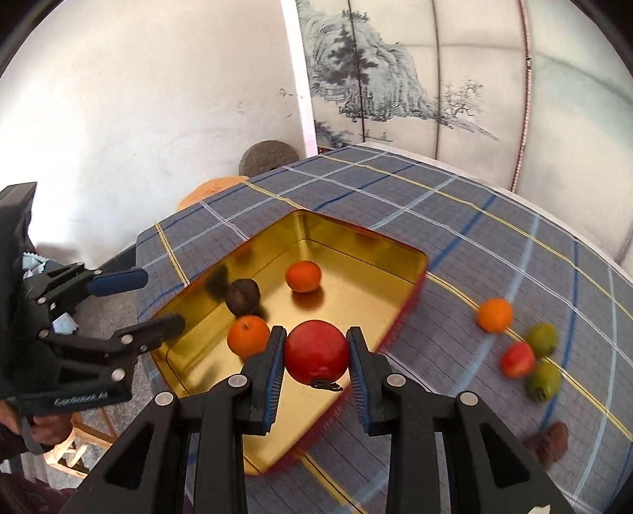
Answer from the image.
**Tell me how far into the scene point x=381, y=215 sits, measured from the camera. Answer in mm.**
376 mm

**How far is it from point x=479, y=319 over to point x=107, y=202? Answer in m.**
1.858 m

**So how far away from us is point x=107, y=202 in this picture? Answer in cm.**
116.7 cm

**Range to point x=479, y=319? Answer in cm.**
20.2 cm

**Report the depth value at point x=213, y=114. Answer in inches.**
52.5 in

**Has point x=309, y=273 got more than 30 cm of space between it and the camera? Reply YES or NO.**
NO

